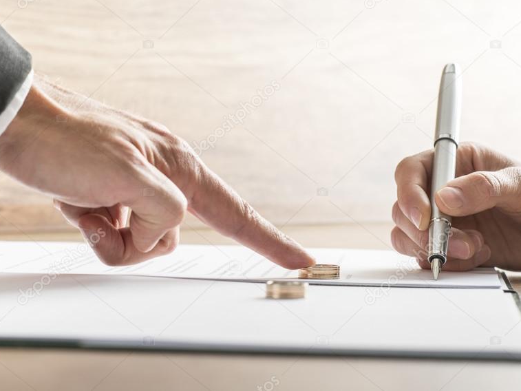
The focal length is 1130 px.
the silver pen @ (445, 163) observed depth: 65.9 cm
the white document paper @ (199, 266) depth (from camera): 63.6 cm
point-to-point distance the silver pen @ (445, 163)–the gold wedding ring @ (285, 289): 18.1 cm
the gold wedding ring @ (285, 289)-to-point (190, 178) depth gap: 9.2 cm
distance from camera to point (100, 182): 56.5 cm
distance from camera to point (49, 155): 55.6 cm
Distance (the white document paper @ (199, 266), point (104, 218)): 5.9 cm
